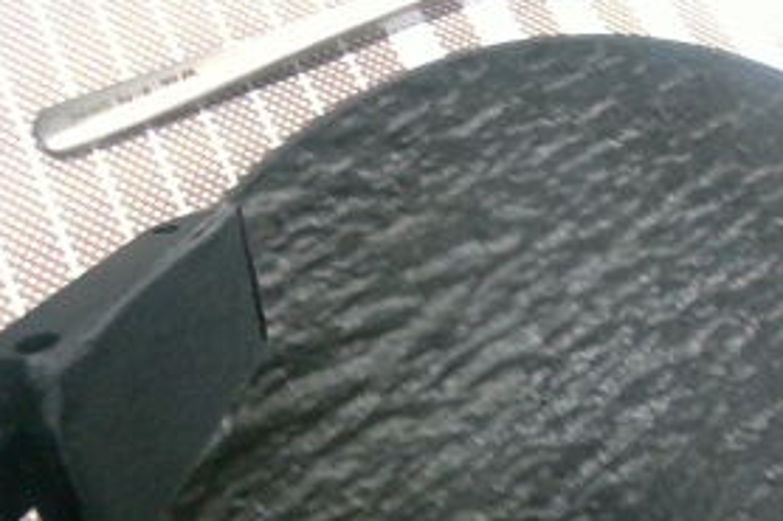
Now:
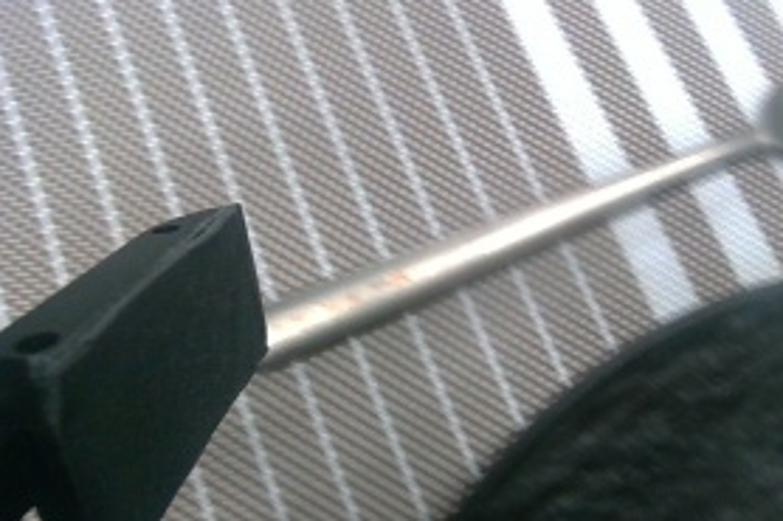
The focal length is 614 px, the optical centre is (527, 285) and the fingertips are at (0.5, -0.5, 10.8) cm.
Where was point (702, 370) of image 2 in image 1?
[438, 115]
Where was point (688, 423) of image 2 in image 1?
[428, 161]
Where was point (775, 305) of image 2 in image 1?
[502, 58]
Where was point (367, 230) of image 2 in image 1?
[161, 32]
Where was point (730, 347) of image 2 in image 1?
[464, 95]
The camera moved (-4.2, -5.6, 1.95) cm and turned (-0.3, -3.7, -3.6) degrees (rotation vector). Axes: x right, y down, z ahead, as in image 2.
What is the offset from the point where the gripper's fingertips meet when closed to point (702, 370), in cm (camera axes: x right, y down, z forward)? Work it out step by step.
Match in image 1: (438, 115)
Lens distortion: small
Without the rotation = (438, 115) rotated by (0.3, 3.7, 3.6) degrees = (489, 109)
Disparity in y = 109 − 370 = -261 px
Pixels from centre = 109 − 285 = -176 px
Depth = (focal length × move down − pixels from centre × move ahead) ÷ disparity = (614 × (-5.6) − (-176) × 1.95) ÷ (-261) = (-3438.4 − (-343.2)) ÷ (-261) = -3095.2 ÷ (-261) = 11.9 cm
Right of the camera = (x − centre x) × depth ÷ focal length = (702 − 527) × 11.9 ÷ 614 = 3.4 cm
Down from the camera = (y − centre y) × depth ÷ focal length = (370 − 285) × 11.9 ÷ 614 = 1.6 cm
Offset = (right, down, depth) − fingertips = (3.4, 1.6, 11.9) − (0.5, -0.5, 10.8) = (2.9, 2.1, 1.1) cm
If I closed now, would that point be between the fingertips? no
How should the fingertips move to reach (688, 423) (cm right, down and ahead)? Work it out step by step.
Match in image 1: (428, 161)
Lens distortion: small
Without the rotation = (428, 161) rotated by (0.3, 3.7, 3.6) degrees = (476, 154)
Disparity in y = 154 − 423 = -269 px
Pixels from centre = 154 − 285 = -131 px
Depth = (focal length × move down − pixels from centre × move ahead) ÷ disparity = (614 × (-5.6) − (-131) × 1.95) ÷ (-269) = (-3438.4 − (-255.45)) ÷ (-269) = -3182.95 ÷ (-269) = 11.8 cm
Right of the camera = (x − centre x) × depth ÷ focal length = (688 − 527) × 11.8 ÷ 614 = 3.1 cm
Down from the camera = (y − centre y) × depth ÷ focal length = (423 − 285) × 11.8 ÷ 614 = 2.7 cm
Offset = (right, down, depth) − fingertips = (3.1, 2.7, 11.8) − (0.5, -0.5, 10.8) = (2.6, 3.2, 1.0) cm
If I closed now, would that point be between the fingertips? no
